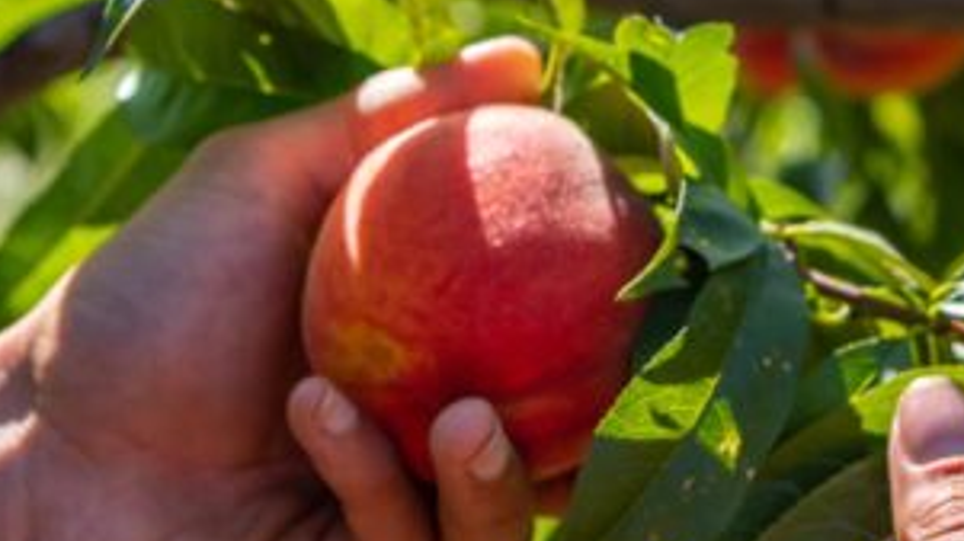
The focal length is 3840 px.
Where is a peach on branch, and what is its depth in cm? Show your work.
Location: (482, 283)
Endpoints: (382, 427), (581, 132)
Apparent size = √((581 - 382)² + (427 - 132)²) = 356 px
Real size ≈ 7.6 cm
Distance = focal length × real size / apparent size = 3840 × 7.6 / 356 = 82.0 cm
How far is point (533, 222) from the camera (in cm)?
81.1
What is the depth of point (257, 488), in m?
0.904
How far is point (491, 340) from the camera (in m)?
0.814
